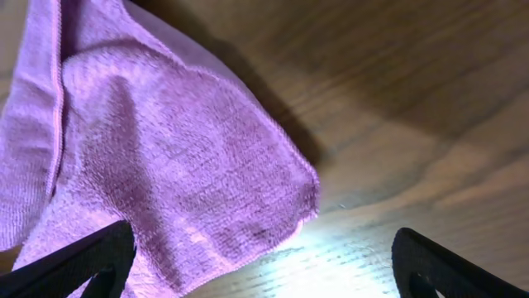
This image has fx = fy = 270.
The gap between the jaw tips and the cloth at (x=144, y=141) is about 130 mm.
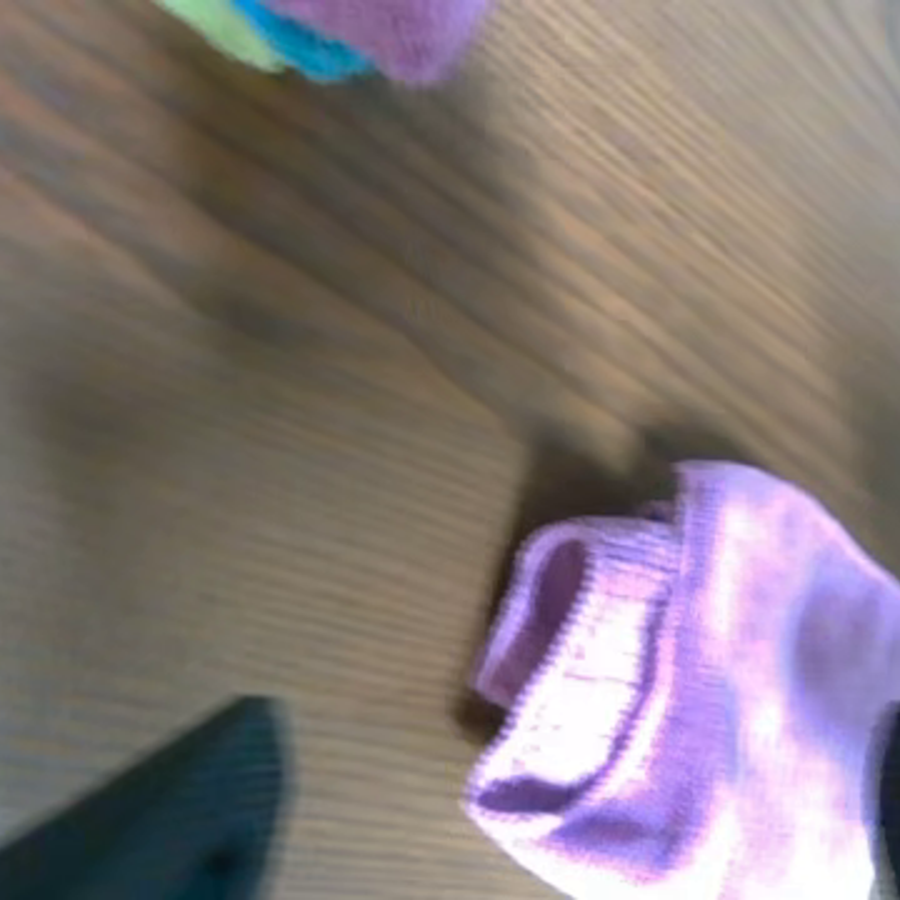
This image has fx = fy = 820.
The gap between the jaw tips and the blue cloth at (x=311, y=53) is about 154 mm.
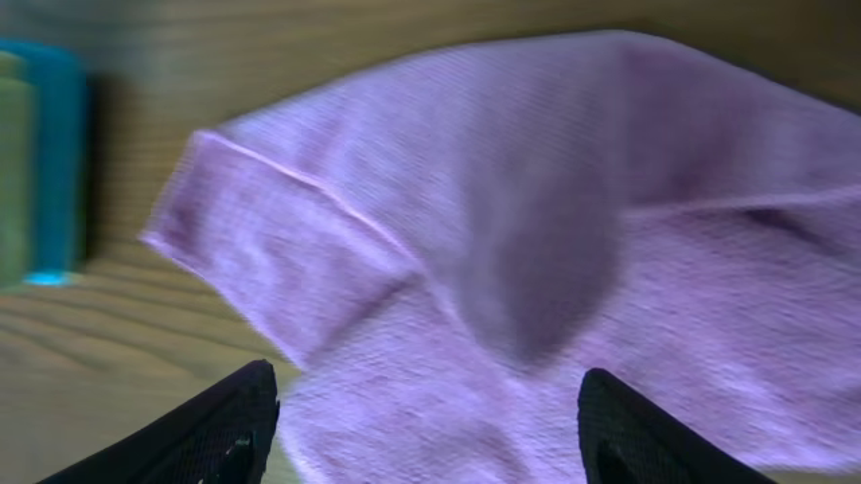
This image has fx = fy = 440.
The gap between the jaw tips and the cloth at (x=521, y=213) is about 112 mm.
